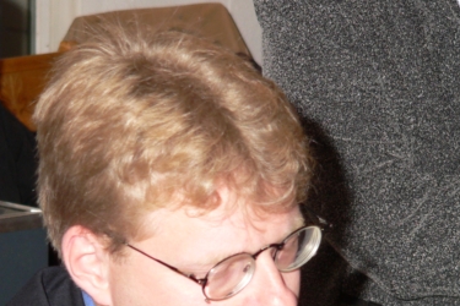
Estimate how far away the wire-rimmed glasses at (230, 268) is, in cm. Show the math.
Opposite edges: (129, 248), (323, 228)
Actual span ≈ 13.9 cm
Apparent span = √((323 - 129)² + (248 - 228)²) = 195 px
Focal length ≈ 3370 px
Distance from the camera = focal length · actual span / apparent span = 3370 · 13.9 / 195 = 240.2 cm
